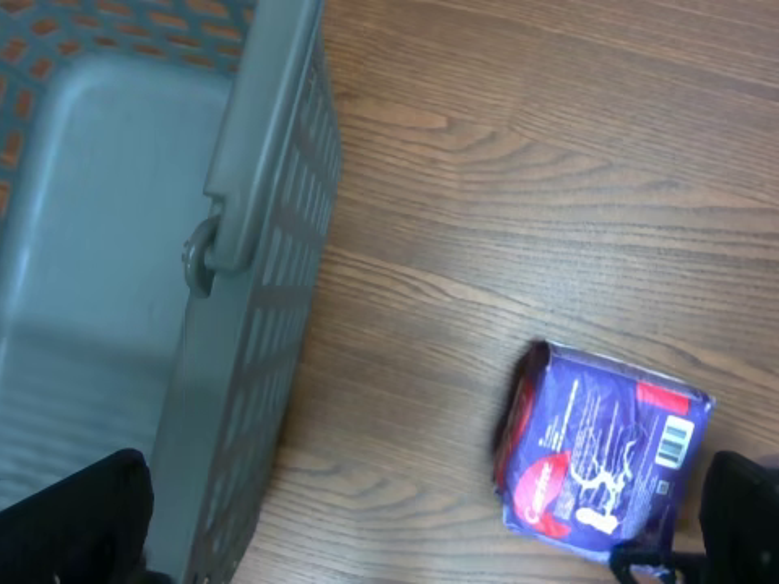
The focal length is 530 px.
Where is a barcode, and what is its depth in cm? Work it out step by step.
Position in the image: (677, 435)
Edges: (667, 465), (681, 419)
Apparent size = √((681 − 667)² + (465 − 419)²) = 48 px
Actual size ≈ 3.2 cm
Distance = focal length × actual size ÷ apparent size = 530 × 3.2 ÷ 48 = 35.3 cm
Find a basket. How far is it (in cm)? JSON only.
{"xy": [96, 111], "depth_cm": 41.7}
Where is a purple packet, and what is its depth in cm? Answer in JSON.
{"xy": [607, 420], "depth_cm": 34.7}
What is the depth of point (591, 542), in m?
0.345
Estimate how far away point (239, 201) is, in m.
0.140
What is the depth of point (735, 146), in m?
0.408
